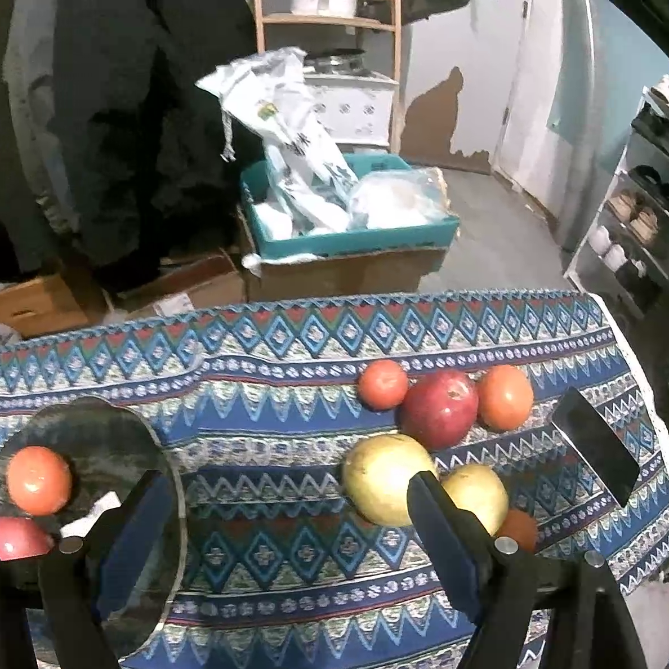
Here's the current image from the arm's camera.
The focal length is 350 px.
Does a 1 inch opening suffice to grasp the red fruit at (381, 382) across its width? Write 1 for yes and 0 for no.

0

From where the camera stands, is the red fruit at (381, 382) or the yellow fruit at (378, 468) closer?

The yellow fruit.

Not the pixel distance, the real one: how far is the yellow fruit at (378, 468) from the red fruit at (381, 382)? Use inches.

Approximately 3.4 inches.

Using depth, how far is the teal crate at (435, 235) from the red apple at (437, 415)? Use inches.

Approximately 15.6 inches.

